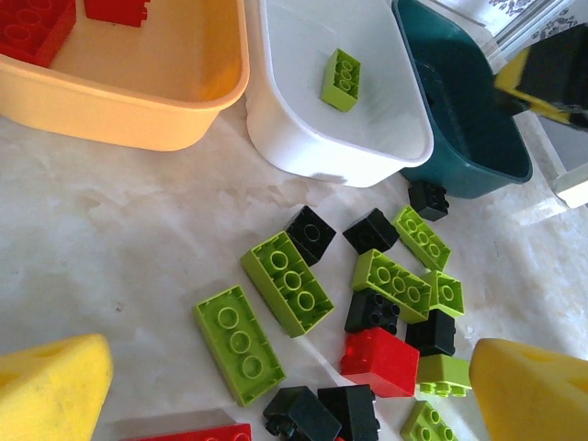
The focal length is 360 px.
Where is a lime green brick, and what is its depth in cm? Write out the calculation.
Position in the image: (248, 363)
Endpoints: (214, 295), (263, 393)
Size in pixels = √((263 - 214)² + (393 - 295)²) = 110 px
Physical size ≈ 6.4 cm
Distance = focal length · physical size / size in pixels = 360 · 6.4 / 110 = 20.9 cm
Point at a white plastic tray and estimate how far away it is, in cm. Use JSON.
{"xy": [356, 147], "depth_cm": 25.7}
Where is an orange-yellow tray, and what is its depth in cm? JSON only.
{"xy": [148, 86], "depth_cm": 26.9}
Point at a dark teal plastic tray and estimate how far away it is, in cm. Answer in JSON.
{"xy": [480, 155], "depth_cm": 44.5}
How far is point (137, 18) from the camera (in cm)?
27.9
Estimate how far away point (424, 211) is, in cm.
35.8
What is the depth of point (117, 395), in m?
0.184
